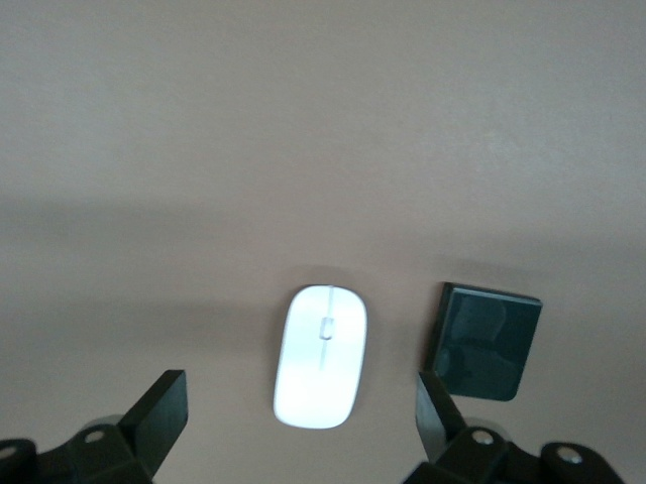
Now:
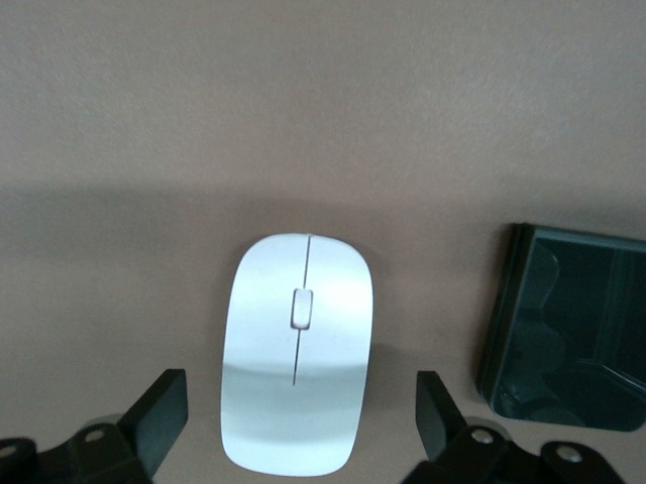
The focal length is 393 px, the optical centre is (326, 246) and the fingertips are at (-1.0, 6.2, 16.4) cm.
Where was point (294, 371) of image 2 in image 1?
[321, 362]
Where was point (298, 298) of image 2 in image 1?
[325, 322]
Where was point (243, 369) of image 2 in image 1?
[292, 361]
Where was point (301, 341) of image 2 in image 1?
[326, 346]
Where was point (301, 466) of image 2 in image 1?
[321, 422]
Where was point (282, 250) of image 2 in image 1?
[316, 295]
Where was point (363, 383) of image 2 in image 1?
[360, 370]
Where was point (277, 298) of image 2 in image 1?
[313, 322]
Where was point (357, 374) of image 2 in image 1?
[357, 365]
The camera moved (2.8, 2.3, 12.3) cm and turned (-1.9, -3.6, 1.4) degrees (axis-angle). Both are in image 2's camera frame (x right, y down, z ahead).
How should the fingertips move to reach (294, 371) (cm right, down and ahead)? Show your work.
Match in image 1: (321, 362)
Lens distortion: small
With the camera's turn undone = (321, 362) rotated by (1.9, 3.6, -1.4) degrees = (348, 348)
Parallax in x = 348 - 294 = 54 px
Pixels from centre = 348 - 326 = 22 px
Depth = (focal length * move right - pixels from centre * move ahead) / parallax = (393 * 2.8 - 22 * 12.3) / 54 = (1100.4 - 270.6) / 54 = 829.8 / 54 = 15.4 cm
Right of the camera = (x - centre x) * depth / focal length = (294 - 326) * 15.4 / 393 = -1.3 cm
Down from the camera = (y - centre y) * depth / focal length = (371 - 246) * 15.4 / 393 = 4.9 cm
From the fingertips = (right, down, depth) - fingertips = (-1.3, 4.9, 15.4) - (-1.0, 6.2, 16.4) = (-0.3, -1.3, -1.0) cm
Between the fingers? maybe
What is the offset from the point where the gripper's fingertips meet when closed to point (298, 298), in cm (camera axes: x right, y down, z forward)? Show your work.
Match in image 1: (325, 322)
Lens distortion: small
With the camera's turn undone = (325, 322) rotated by (1.9, 3.6, -1.4) degrees = (351, 308)
Parallax in x = 351 - 298 = 53 px
Pixels from centre = 351 - 326 = 25 px
Depth = (focal length * move right - pixels from centre * move ahead) / parallax = (393 * 2.8 - 25 * 12.3) / 53 = (1100.4 - 307.5) / 53 = 792.9 / 53 = 15.0 cm
Right of the camera = (x - centre x) * depth / focal length = (298 - 326) * 15.0 / 393 = -1.1 cm
Down from the camera = (y - centre y) * depth / focal length = (298 - 246) * 15.0 / 393 = 2.0 cm
From the fingertips = (right, down, depth) - fingertips = (-1.1, 2.0, 15.0) - (-1.0, 6.2, 16.4) = (-0.1, -4.2, -1.4) cm
Between the fingers? no
